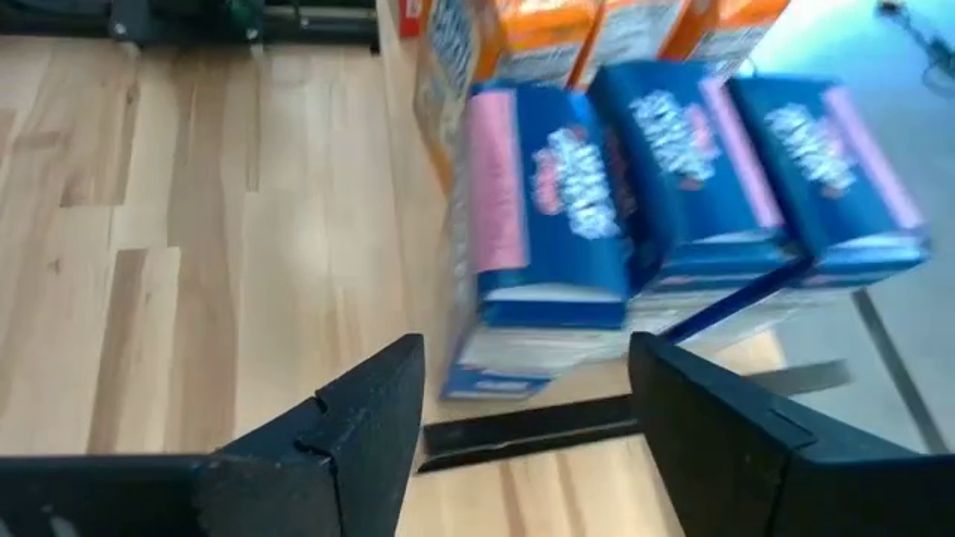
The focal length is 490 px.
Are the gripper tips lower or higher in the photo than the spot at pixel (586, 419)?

Higher.

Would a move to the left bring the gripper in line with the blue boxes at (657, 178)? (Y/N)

N.

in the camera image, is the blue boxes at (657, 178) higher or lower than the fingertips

Higher.

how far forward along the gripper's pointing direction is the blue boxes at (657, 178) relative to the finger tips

1.6 inches.

